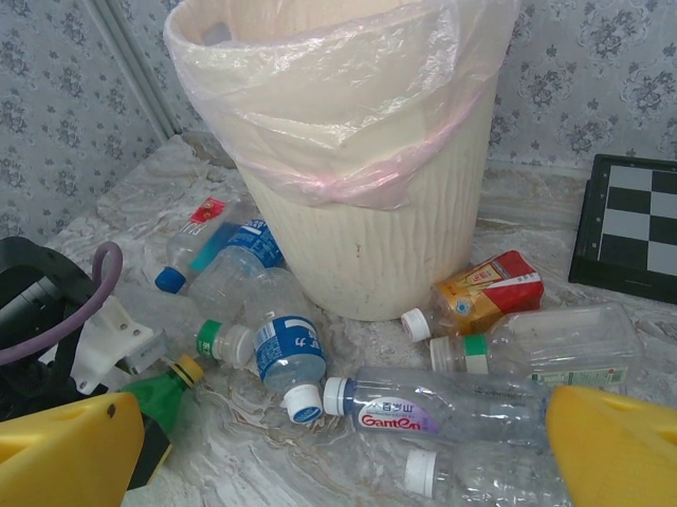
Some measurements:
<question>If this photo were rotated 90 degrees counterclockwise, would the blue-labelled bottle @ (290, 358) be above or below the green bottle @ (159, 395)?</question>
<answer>Above</answer>
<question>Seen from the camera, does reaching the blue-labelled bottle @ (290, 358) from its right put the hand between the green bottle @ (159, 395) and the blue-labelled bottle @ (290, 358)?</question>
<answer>No</answer>
